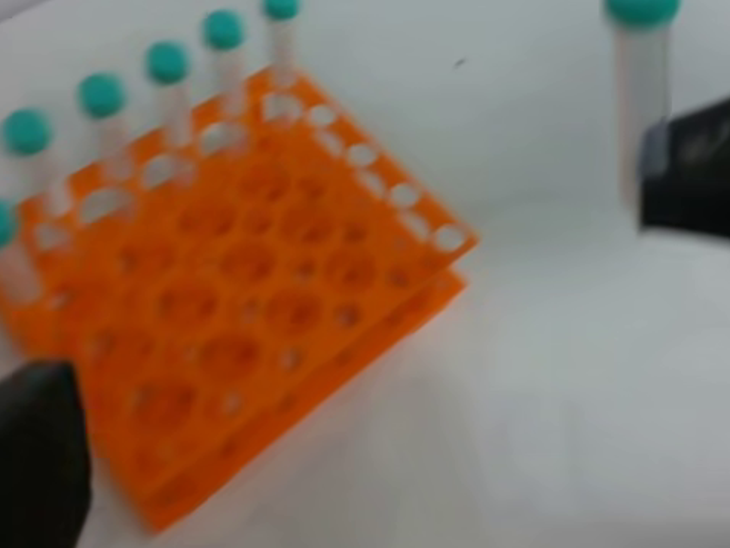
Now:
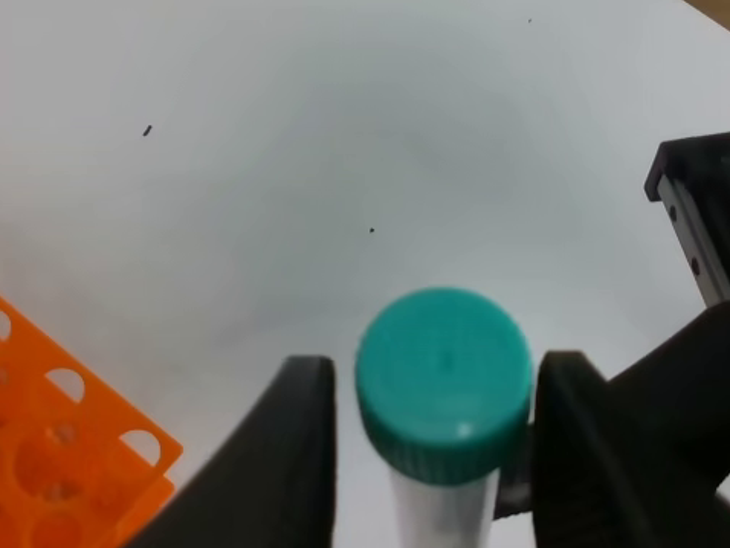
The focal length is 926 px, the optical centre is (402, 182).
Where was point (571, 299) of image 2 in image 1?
out of view
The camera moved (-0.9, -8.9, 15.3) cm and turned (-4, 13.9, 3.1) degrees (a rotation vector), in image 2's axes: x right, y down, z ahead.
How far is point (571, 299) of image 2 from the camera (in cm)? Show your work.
Same point in image 1: out of view, so can't triangulate
Estimated depth ~ 38.5 cm
